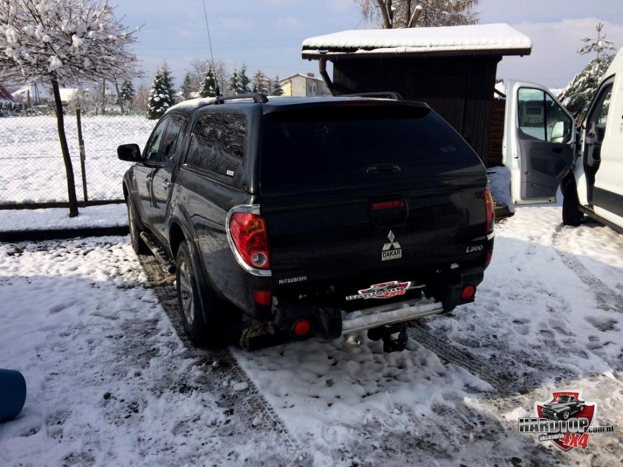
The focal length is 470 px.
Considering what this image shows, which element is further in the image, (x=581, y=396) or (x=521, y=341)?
(x=521, y=341)

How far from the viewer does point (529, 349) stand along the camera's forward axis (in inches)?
161

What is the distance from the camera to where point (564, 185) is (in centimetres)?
786

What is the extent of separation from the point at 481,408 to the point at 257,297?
174 cm

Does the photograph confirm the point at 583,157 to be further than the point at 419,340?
Yes

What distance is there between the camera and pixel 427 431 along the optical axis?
118 inches

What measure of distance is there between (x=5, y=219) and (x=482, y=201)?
8499 millimetres

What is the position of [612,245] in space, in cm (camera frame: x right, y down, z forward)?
(430, 17, 671)

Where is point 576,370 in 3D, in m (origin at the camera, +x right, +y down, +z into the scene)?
(2.10, 1.09, 3.72)

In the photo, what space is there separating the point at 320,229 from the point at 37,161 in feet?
55.3

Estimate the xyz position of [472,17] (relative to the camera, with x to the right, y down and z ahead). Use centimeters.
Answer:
(993, -1337, 2902)

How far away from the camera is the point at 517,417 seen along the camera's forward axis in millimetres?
3141

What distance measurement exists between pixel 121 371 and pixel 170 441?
108 cm

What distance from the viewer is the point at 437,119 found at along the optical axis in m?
3.71

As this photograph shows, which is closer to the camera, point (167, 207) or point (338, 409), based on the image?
point (338, 409)

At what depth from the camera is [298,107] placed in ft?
10.8

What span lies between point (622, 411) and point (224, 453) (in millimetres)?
2671

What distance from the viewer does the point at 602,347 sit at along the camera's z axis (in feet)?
13.5

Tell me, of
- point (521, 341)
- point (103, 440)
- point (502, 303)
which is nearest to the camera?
point (103, 440)

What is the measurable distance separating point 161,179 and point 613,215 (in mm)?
5752

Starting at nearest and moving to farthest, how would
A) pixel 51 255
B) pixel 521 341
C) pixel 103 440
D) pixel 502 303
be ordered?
pixel 103 440 < pixel 521 341 < pixel 502 303 < pixel 51 255

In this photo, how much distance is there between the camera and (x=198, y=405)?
3297 millimetres

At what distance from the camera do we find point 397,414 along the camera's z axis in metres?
3.16
